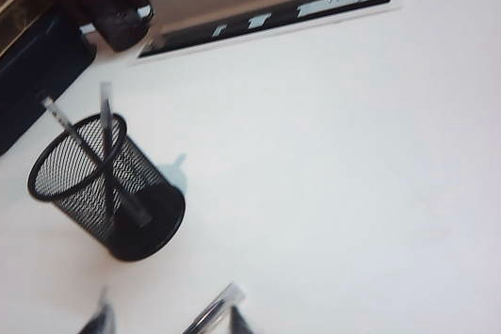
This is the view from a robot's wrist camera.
Operator: How far away along the pointing direction is the pen container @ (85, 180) from the gripper fingertips?
Robot: The forward distance from the fingertips along the tool axis to the pen container is 17.8 centimeters.
Operator: In order to align with the pen container, should the arm translate left or right?
Robot: In this image, the pen container sits on the gripper's left.
